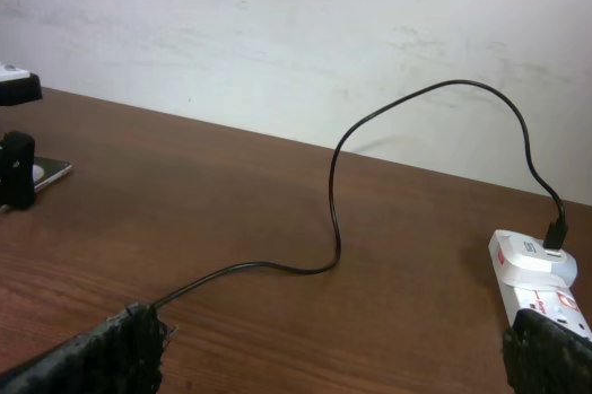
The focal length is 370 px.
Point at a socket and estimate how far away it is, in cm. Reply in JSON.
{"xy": [532, 274], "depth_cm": 34.3}
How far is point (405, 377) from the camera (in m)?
0.27
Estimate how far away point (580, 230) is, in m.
0.54
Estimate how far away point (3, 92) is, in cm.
32.8
